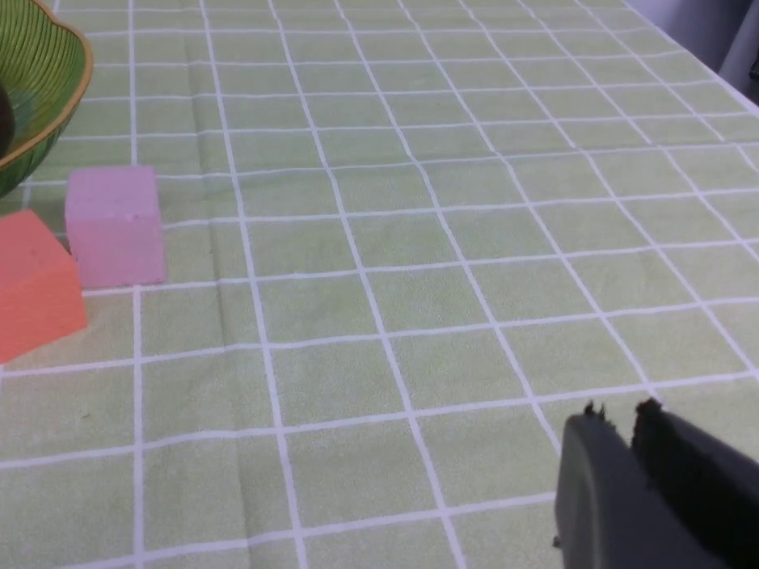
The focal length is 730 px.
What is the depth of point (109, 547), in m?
0.225
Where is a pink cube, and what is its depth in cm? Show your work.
Pixel: (111, 208)
Edge pixels: (109, 167), (119, 286)
Size in the image = sqrt((119 - 109)^2 + (286 - 167)^2) = 119 px
Actual size: about 5.0 cm
Depth = focal length * actual size / size in the image = 730 * 5.0 / 119 = 30.7 cm
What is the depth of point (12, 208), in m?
0.340
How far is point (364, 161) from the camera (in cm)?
39.1
